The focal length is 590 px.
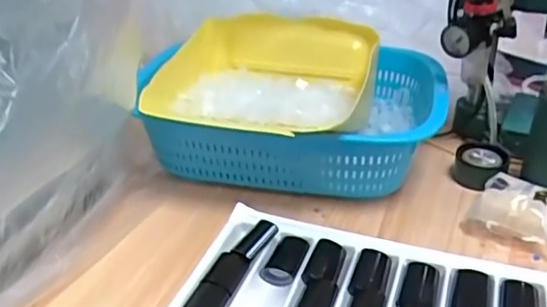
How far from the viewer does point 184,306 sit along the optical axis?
0.534 meters

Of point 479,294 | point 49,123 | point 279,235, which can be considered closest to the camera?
point 49,123

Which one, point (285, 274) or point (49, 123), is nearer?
point (49, 123)

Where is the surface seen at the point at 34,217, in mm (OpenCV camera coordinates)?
(-217, 58, 539)

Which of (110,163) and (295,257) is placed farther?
(110,163)

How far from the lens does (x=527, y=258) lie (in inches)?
24.23

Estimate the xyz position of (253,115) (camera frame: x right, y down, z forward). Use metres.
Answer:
(-0.024, -0.045, 0.719)

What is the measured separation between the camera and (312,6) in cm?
86.4

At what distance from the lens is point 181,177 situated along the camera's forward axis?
0.748m

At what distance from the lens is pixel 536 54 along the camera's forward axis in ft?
3.321

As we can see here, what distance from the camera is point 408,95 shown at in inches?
32.46

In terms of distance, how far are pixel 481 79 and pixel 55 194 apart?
0.569 meters

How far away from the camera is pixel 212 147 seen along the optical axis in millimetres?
687

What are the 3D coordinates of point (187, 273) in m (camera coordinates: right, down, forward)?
(-0.084, 0.118, 0.581)

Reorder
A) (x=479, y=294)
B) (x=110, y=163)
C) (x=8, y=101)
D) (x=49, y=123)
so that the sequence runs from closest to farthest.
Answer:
1. (x=8, y=101)
2. (x=49, y=123)
3. (x=479, y=294)
4. (x=110, y=163)

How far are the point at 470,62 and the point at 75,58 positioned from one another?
497 mm

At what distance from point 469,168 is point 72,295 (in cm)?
46.9

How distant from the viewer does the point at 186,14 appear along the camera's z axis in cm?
110.1

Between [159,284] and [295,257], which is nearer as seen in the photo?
[159,284]

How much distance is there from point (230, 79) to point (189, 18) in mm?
343

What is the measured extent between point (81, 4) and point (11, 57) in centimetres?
10.4

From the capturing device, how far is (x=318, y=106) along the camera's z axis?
0.744 m

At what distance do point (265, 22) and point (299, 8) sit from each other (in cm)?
5.4
